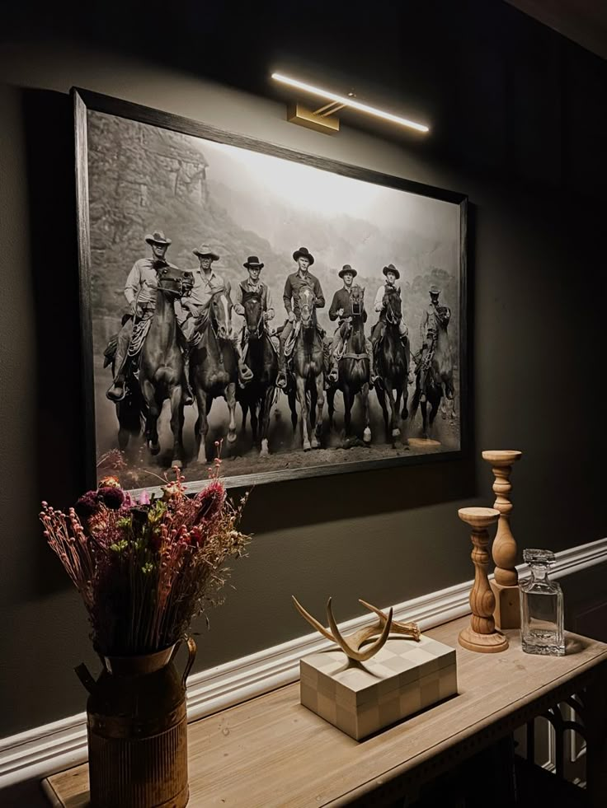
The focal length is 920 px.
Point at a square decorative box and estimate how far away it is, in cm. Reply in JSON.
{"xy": [377, 684], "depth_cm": 160.9}
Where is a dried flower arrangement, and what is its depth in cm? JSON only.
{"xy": [146, 558], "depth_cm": 137.2}
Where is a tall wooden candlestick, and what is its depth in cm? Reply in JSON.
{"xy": [504, 542], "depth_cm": 205.3}
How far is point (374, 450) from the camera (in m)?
2.01
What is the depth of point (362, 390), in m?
1.98
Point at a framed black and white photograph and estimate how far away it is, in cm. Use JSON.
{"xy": [261, 307], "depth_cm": 180.5}
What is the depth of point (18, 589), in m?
1.54
